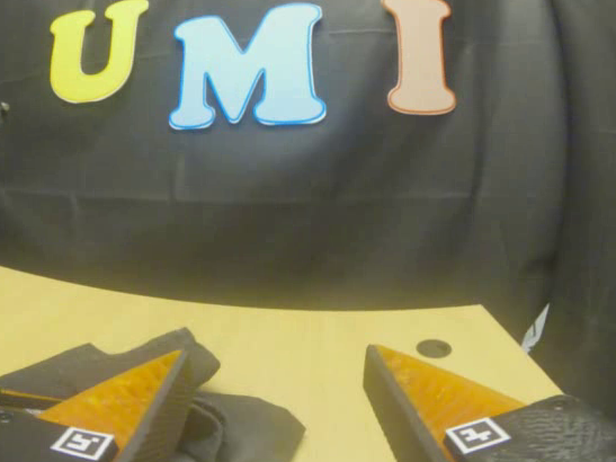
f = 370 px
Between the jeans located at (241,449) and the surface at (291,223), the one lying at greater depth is the surface at (291,223).
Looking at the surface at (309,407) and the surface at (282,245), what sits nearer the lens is the surface at (309,407).
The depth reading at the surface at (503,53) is 25.4 inches.
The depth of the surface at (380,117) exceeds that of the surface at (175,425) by 22.3 inches.
